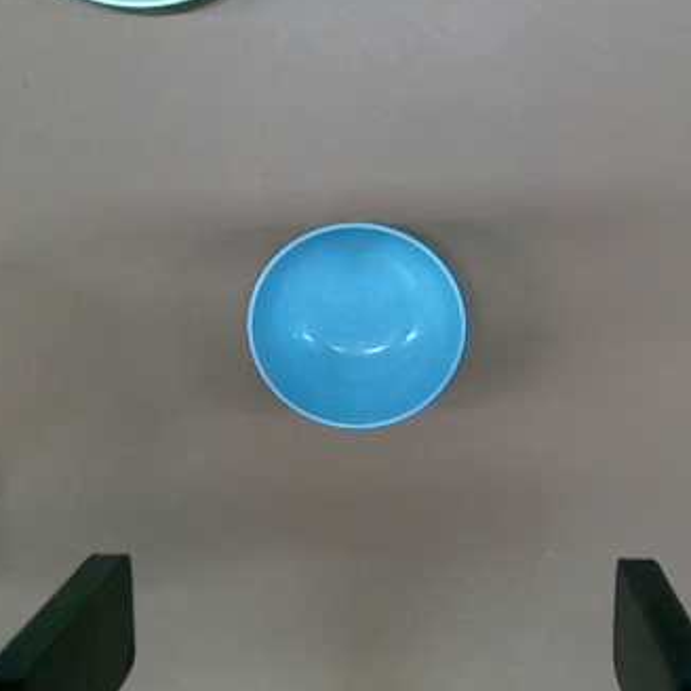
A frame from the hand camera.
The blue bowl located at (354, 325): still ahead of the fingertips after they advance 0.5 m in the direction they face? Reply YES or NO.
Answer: NO
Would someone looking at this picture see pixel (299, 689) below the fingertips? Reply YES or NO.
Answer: YES
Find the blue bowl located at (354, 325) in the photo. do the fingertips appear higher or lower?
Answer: lower
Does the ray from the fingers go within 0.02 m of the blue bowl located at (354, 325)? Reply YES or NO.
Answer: NO
